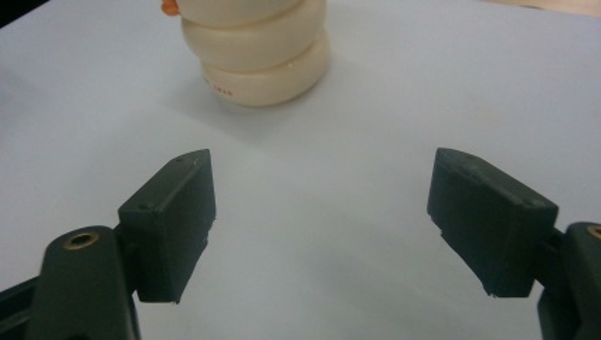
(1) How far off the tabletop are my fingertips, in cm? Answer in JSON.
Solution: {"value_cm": 6.4}
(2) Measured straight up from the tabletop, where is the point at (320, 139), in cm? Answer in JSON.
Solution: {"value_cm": 0.0}
